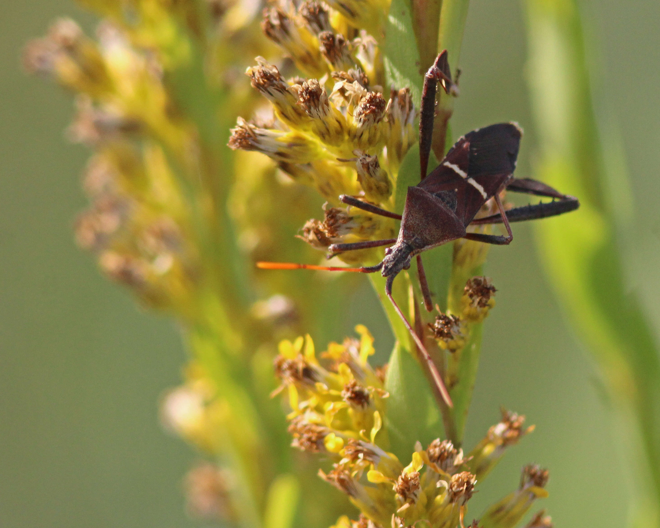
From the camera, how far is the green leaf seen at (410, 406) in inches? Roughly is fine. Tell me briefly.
4 inches or so.

